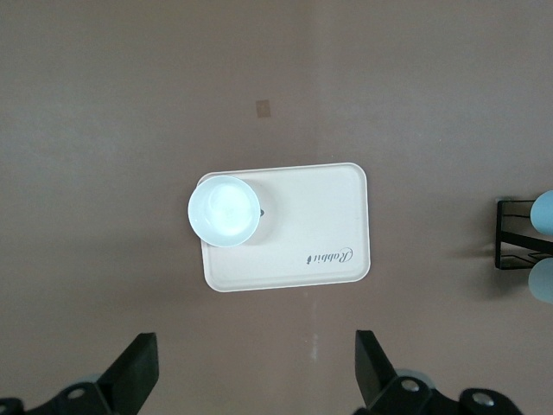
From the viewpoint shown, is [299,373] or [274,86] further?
[299,373]

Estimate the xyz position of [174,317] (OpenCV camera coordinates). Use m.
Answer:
(-0.196, 0.200, 0.628)

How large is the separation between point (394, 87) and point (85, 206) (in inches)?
23.43

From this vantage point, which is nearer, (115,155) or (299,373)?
(115,155)

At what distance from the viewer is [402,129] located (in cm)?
60.2

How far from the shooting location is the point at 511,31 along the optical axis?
0.588 metres

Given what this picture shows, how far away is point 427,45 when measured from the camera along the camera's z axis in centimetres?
58.7

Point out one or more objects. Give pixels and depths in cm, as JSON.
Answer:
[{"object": "tray", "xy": [319, 225], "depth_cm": 61.5}, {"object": "bowl", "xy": [224, 210], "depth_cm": 59.1}]

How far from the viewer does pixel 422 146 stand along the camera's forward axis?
60.6cm

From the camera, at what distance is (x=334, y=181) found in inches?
23.91

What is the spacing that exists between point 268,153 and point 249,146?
3.6cm

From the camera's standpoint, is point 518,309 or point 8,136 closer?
point 8,136

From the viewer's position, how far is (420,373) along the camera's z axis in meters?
0.652

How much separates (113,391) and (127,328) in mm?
586

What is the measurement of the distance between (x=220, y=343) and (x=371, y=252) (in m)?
0.334

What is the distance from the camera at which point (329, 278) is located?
2.053 ft

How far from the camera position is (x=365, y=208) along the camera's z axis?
2.013 feet

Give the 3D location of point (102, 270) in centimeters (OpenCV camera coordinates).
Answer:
(-32.7, 10.9, 61.6)
